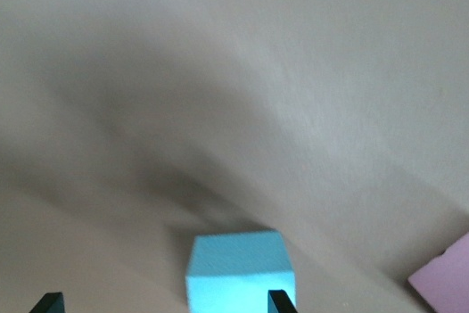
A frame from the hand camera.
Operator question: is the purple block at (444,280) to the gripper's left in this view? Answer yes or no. No.
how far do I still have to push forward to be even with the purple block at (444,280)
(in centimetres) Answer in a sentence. Counting only the direction the gripper points, the purple block at (444,280) is ahead of the jaw tips by 3.6 centimetres.
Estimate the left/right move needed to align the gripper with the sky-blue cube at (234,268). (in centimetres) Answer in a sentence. The left/right gap between the gripper fingers and the sky-blue cube at (234,268) measures 3.6 centimetres to the right.
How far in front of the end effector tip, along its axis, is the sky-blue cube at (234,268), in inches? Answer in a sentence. Projected onto the approach axis, the distance from the fingertips to the sky-blue cube at (234,268) comes to 1.2 inches.
